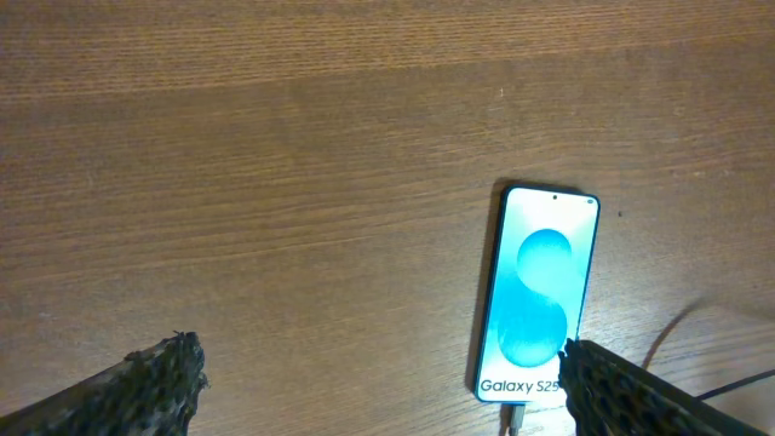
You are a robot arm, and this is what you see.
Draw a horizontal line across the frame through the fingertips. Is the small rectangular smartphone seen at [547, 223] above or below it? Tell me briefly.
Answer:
In the frame, the small rectangular smartphone seen at [547, 223] is above the fingertips.
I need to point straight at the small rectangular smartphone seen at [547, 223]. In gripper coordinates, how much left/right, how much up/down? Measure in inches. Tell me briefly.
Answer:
Move 4.5 inches right and 2.1 inches down.
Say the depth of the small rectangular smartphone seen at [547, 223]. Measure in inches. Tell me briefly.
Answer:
11.0 inches or so.
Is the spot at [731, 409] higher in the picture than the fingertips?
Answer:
No.
